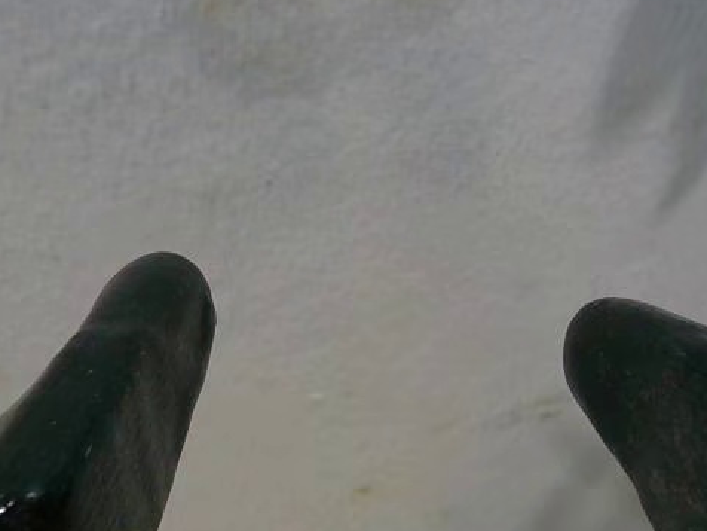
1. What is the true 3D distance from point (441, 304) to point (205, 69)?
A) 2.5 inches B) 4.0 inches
B)
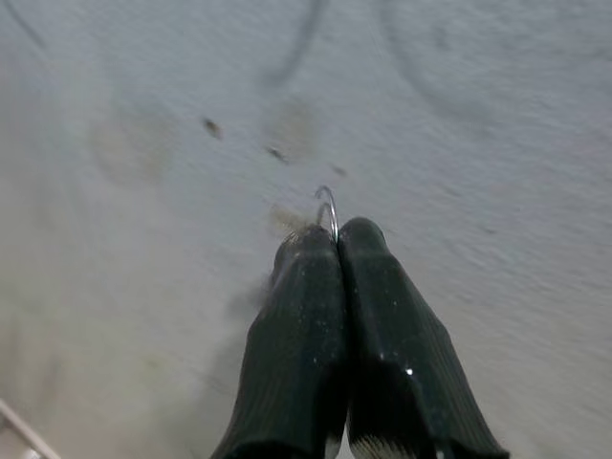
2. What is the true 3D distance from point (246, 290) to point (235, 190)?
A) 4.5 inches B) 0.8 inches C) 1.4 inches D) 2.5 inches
D)
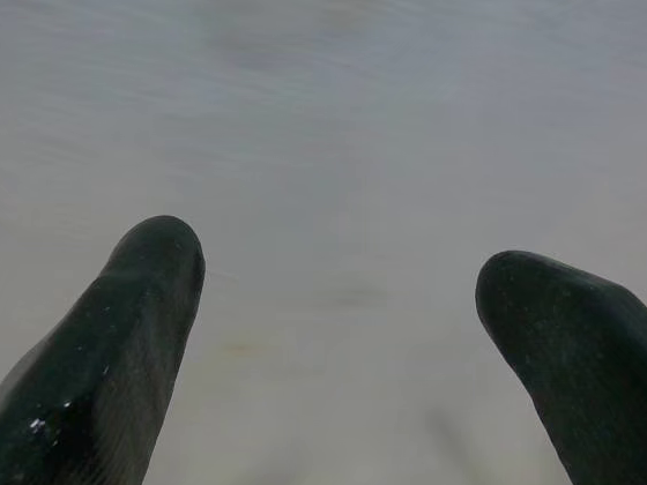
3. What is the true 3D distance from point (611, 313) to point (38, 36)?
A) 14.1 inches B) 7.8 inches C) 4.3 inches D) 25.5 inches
B)
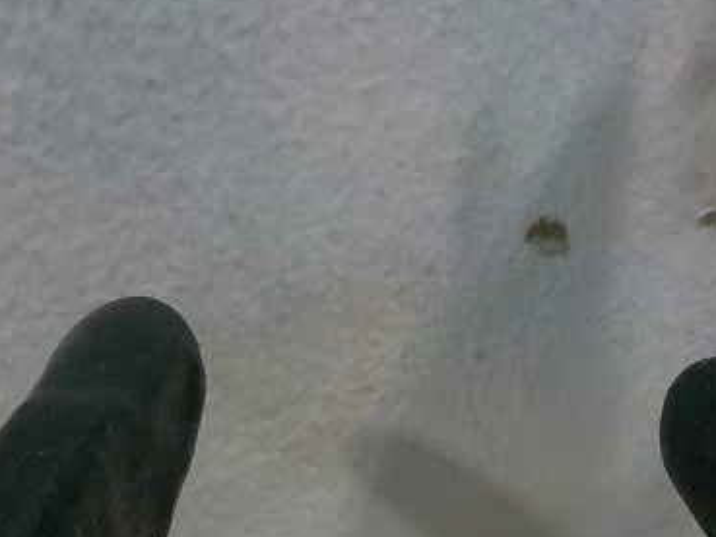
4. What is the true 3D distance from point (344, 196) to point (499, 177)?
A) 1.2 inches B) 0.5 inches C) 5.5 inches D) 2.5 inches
A)
